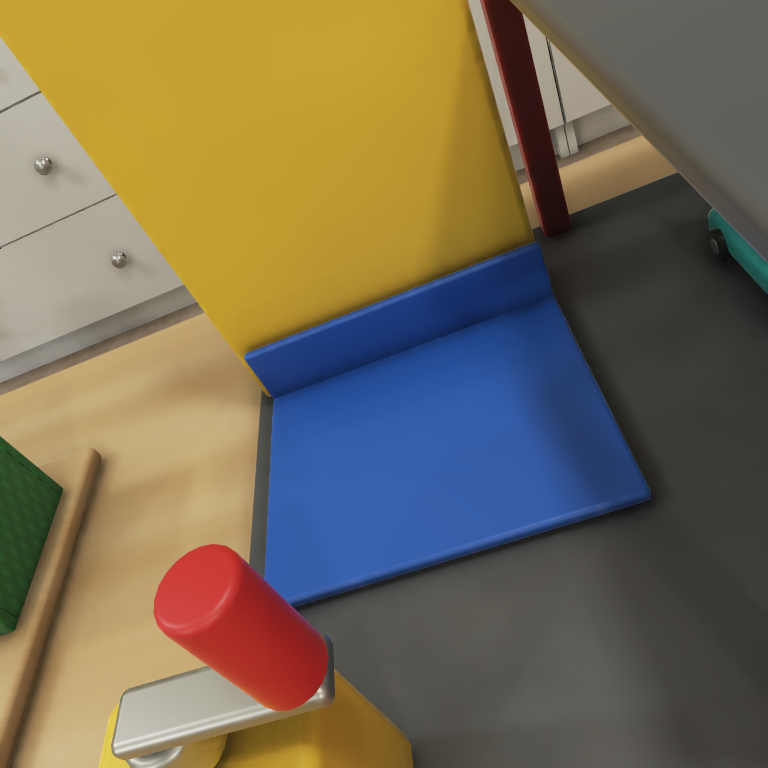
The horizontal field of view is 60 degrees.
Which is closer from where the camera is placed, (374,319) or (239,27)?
(239,27)

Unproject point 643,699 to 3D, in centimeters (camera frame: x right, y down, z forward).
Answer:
(6.2, 7.5, 15.8)

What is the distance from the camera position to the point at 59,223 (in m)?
1.42

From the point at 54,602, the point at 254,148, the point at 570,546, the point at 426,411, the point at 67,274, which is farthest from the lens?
the point at 67,274

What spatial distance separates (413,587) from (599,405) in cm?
8.3

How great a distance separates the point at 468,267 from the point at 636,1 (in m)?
0.14

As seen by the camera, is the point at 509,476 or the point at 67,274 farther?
the point at 67,274

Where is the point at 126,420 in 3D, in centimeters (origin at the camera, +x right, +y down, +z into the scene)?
(-13.3, 1.9, 34.2)

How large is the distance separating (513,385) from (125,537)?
0.17 meters

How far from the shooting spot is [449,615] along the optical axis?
7.54 inches

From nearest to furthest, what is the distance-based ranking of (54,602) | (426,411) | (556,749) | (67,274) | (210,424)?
(556,749) → (426,411) → (54,602) → (210,424) → (67,274)

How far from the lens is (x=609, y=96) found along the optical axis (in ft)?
0.35

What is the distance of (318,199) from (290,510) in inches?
4.34

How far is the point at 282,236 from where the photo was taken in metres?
0.24

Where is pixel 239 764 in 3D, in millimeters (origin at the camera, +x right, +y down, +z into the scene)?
(-27, 70, 122)

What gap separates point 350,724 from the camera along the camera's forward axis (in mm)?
137

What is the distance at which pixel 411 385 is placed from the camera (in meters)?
0.26

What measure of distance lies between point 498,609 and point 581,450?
0.06 m

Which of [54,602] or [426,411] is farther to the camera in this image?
[54,602]

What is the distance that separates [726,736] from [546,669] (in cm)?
4.2

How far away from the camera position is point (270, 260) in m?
0.25

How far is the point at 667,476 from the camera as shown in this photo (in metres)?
0.20

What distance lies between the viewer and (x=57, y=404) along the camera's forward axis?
1.249 feet
